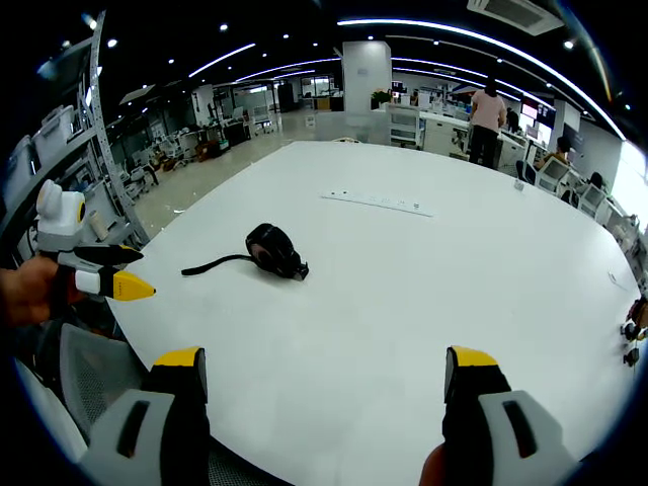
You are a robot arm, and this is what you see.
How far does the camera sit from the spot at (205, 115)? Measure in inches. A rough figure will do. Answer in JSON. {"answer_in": 170}
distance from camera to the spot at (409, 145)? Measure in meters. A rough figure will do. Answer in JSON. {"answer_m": 2.67}
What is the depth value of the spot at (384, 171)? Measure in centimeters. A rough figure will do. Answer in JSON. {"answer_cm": 70}
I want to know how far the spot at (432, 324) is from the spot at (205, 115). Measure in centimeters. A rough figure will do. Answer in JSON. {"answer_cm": 657}
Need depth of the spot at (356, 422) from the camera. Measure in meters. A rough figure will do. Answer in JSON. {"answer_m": 0.19}
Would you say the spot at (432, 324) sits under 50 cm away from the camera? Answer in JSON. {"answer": true}
